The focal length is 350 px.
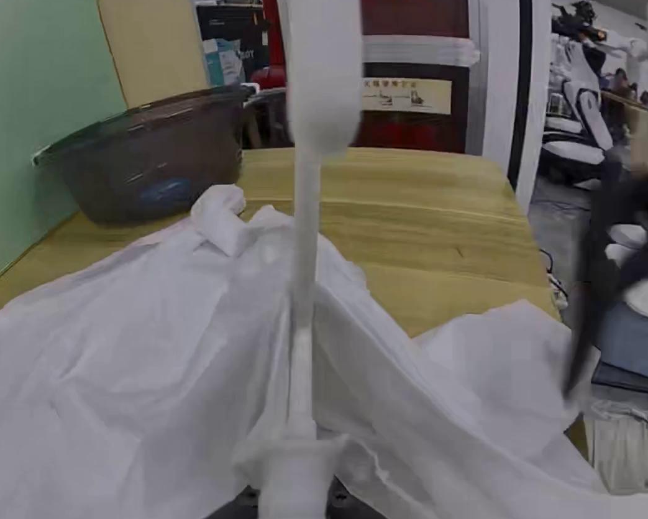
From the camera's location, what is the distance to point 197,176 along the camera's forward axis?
1.624 ft

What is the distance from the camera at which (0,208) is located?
1.418 feet

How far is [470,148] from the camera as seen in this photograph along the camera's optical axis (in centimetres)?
119.7

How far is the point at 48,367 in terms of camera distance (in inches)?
9.07

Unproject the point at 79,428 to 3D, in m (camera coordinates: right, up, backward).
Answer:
(-0.164, -0.108, -0.179)

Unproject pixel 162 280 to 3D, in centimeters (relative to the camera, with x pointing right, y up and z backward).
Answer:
(-15.7, -1.7, -32.1)

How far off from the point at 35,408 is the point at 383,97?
1.28 meters

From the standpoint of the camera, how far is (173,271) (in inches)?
13.08

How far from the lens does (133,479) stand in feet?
0.49

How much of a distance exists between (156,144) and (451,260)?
15.05 inches

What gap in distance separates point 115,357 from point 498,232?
1.377ft

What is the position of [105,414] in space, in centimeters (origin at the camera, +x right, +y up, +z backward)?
(-14.6, -10.0, -19.0)

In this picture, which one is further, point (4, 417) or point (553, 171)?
point (553, 171)

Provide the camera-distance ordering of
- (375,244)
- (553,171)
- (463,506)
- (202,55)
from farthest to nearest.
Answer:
(553,171)
(202,55)
(375,244)
(463,506)

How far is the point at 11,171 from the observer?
44.6cm

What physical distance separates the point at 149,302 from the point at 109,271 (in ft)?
0.32

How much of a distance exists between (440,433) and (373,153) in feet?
1.92

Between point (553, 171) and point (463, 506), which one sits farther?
point (553, 171)

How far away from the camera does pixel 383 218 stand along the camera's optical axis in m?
0.43

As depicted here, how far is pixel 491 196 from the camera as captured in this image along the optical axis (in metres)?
0.48

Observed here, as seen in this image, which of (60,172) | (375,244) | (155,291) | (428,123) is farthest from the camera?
(428,123)

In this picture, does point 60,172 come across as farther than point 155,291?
Yes

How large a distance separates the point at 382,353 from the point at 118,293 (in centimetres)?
27.9
